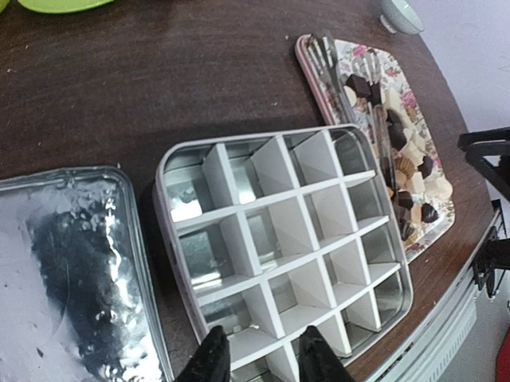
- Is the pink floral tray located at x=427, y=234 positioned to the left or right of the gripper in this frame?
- right
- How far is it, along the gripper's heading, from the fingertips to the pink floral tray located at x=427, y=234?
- approx. 21.3 cm
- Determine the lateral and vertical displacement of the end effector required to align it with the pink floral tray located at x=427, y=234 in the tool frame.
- 22.7 cm to the right / 9.1 cm down
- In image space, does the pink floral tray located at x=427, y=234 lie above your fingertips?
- yes
